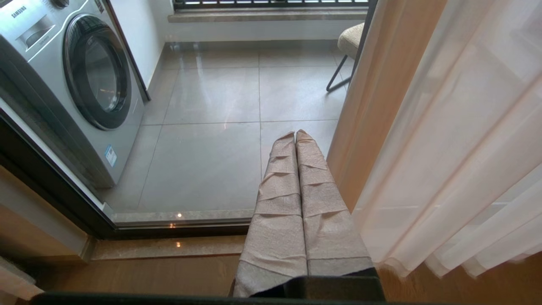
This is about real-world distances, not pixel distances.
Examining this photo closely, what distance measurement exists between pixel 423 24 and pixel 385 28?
5.3 cm

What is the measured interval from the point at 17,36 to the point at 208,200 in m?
0.863

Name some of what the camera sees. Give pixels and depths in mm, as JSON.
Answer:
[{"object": "wooden floor", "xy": [169, 271], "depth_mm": 1088}, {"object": "door sill", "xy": [169, 247], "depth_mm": 1142}]

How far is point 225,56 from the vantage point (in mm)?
1937

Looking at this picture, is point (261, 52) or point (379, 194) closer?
point (379, 194)

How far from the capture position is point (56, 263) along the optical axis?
1.065m

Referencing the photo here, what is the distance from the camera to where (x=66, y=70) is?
3.037ft

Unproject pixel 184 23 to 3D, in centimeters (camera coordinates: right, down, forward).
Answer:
(-59.1, -89.4, 181.3)

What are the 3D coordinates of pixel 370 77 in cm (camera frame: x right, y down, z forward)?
(13.4, -11.0, 37.7)

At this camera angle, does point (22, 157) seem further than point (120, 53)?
No

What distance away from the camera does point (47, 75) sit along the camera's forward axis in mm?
858

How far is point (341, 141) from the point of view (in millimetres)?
482

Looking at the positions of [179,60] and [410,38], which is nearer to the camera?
[410,38]

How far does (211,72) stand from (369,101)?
1.599m

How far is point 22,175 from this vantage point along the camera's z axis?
77.5cm

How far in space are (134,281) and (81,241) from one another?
257 mm

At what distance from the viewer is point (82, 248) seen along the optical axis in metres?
1.060

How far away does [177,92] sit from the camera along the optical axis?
1.709 m
